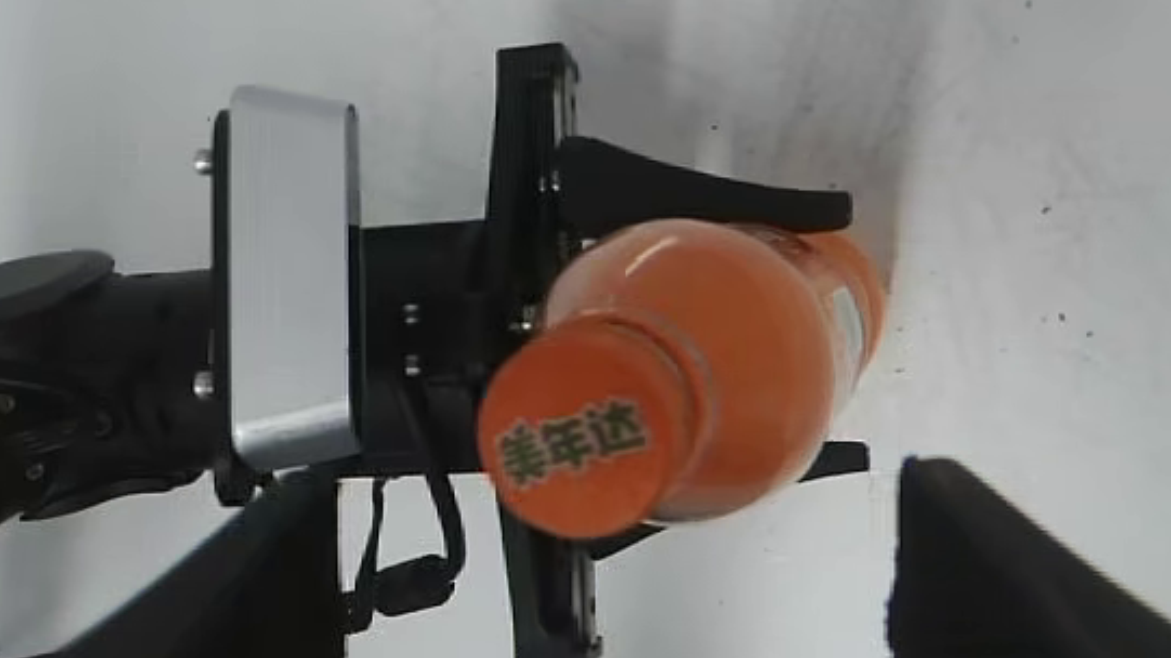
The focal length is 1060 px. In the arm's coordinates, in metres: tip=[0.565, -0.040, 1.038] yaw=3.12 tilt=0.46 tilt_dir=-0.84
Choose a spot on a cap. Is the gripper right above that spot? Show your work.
Cap: pixel (591, 429)
Spot straight below the gripper: (689, 480)
Offset right in the picture: about -0.012 m
Offset up in the picture: about 0.009 m
Picture right, in the arm's axes = (cos(yaw), sin(yaw)) = (cos(3.12), sin(3.12)) = (-1.000, 0.022)
Picture up, in the arm's axes = (-sin(yaw), cos(yaw)) = (-0.022, -1.000)
Move = offset right * picture right + offset up * picture up = -0.012 * (-1.000, 0.022) + 0.009 * (-0.022, -1.000) = (0.012, -0.009) m
Goal = tip + move = (0.565, -0.040) + (0.012, -0.009) = (0.577, -0.049) m
Length of the move = sqrt(0.012^2 + (-0.009)^2) = 0.015 m
Lined up (within 0.02 m)? 0.015 < 0.02, so yes
